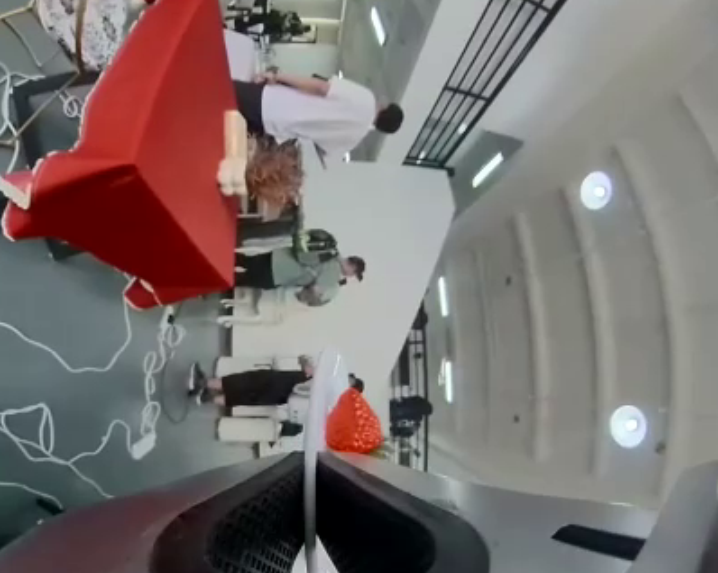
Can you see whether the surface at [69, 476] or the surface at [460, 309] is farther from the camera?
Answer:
The surface at [460, 309]
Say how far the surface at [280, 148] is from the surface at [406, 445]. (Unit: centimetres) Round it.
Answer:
635 centimeters
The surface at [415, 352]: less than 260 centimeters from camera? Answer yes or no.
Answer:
No
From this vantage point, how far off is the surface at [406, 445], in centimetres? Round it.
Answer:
555 centimeters
